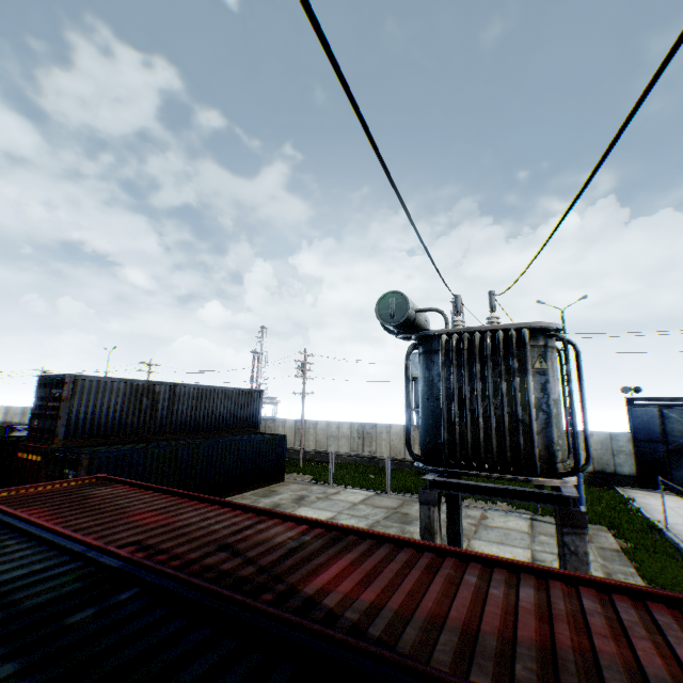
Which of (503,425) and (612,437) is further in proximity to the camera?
(612,437)

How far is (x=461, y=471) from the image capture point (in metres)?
6.46

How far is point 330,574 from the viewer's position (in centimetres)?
409

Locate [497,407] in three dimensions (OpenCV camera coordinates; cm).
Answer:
(295, 124, 644)

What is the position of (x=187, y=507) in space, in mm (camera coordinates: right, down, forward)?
(-3009, 3238, 6664)

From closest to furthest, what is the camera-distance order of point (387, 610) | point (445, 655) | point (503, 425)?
point (445, 655) < point (387, 610) < point (503, 425)

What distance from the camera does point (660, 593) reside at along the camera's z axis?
367 cm

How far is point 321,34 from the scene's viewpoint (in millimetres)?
1099

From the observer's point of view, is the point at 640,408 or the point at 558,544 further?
the point at 640,408

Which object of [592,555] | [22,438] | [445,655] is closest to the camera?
[445,655]

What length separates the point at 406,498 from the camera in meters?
18.9

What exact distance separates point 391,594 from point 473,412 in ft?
12.5

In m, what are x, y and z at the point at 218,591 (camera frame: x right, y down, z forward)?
(-1.25, 2.53, 3.46)

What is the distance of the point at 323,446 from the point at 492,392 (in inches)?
1070

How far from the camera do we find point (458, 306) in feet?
25.9

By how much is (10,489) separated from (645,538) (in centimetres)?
2102

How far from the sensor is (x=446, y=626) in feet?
10.4

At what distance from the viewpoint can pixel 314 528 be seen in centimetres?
567

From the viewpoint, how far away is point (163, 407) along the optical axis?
18.1m

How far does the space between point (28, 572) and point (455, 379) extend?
6546 millimetres

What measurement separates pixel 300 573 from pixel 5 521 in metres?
4.94

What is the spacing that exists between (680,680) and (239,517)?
18.6ft

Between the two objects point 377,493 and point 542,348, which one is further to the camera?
point 377,493
